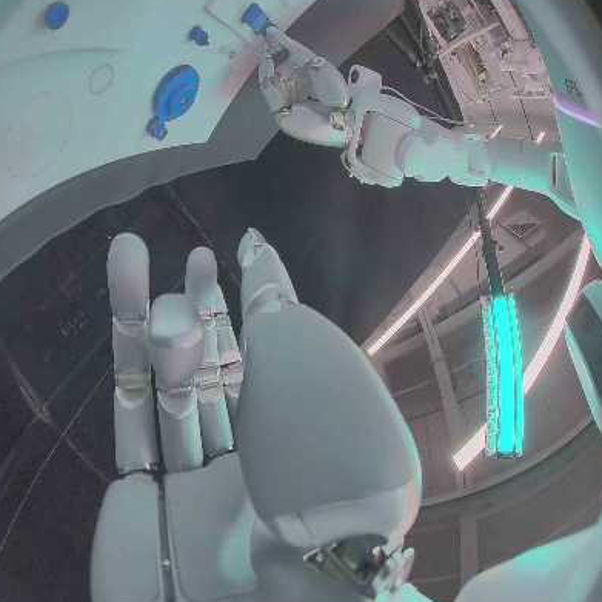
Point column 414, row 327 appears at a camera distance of 2.90 meters.
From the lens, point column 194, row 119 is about 0.25 meters away.
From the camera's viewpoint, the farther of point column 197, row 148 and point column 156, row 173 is point column 197, row 148.
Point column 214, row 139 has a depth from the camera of 0.36 meters.
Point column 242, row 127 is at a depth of 0.42 meters.
